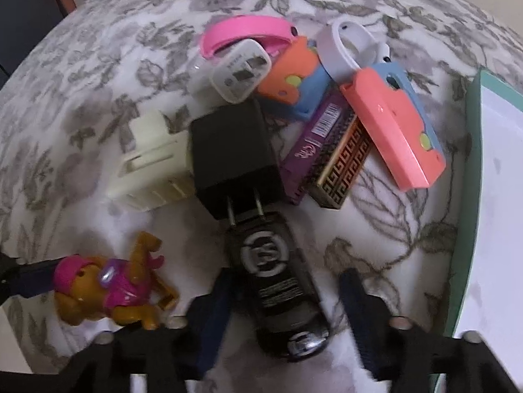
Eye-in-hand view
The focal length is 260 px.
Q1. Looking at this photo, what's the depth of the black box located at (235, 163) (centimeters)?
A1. 10.8

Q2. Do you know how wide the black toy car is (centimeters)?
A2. 2.9

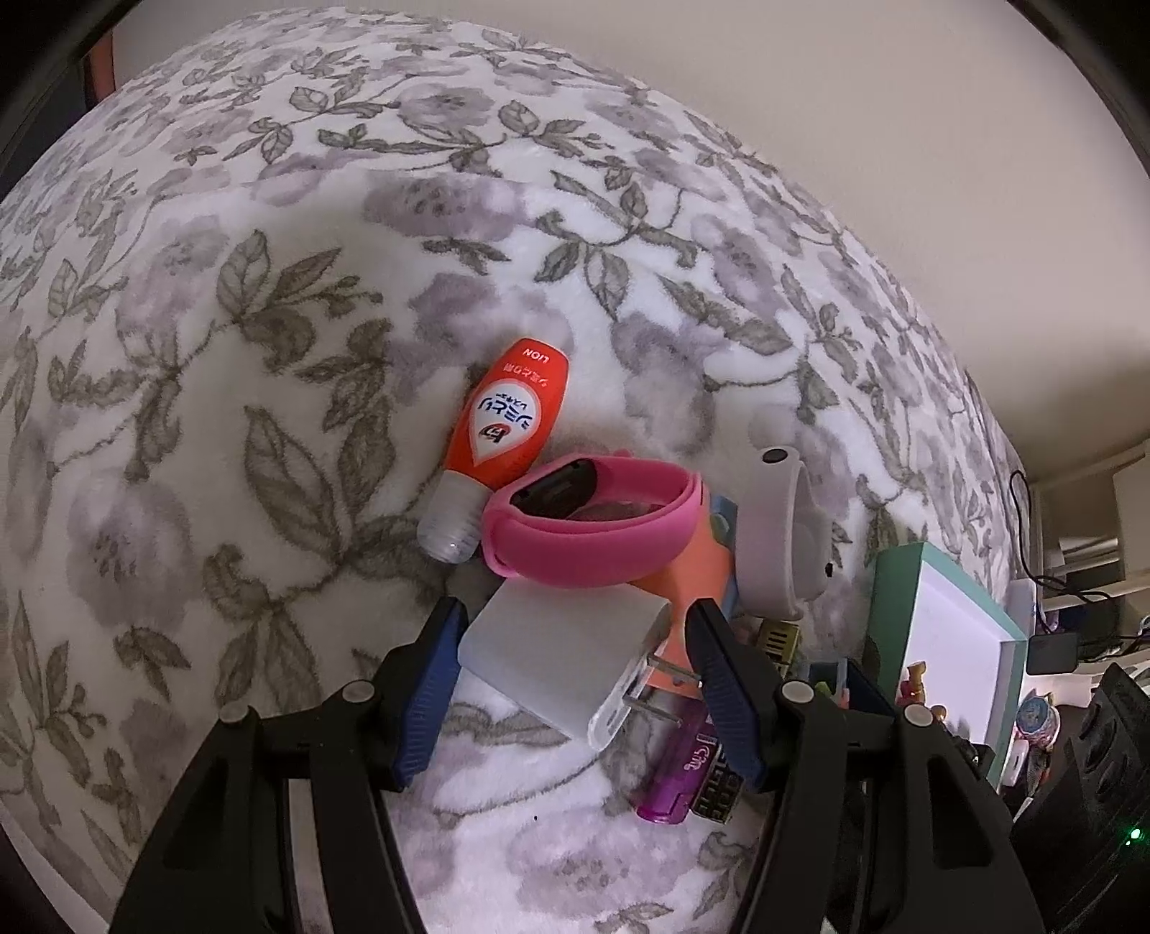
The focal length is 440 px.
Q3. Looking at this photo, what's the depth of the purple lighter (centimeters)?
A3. 13.0

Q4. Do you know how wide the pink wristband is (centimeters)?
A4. 5.4

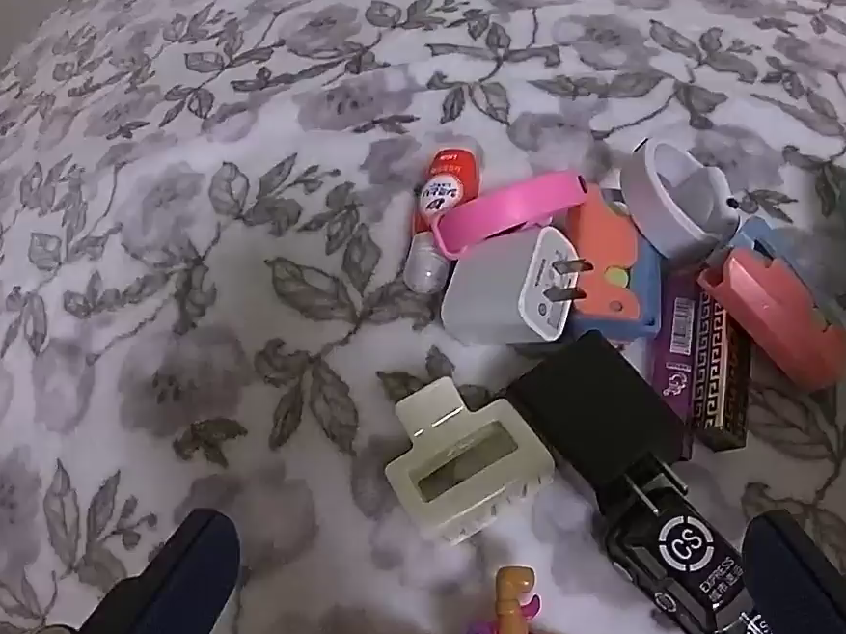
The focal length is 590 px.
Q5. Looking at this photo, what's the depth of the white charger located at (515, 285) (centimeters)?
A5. 21.2

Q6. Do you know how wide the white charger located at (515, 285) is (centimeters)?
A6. 4.9

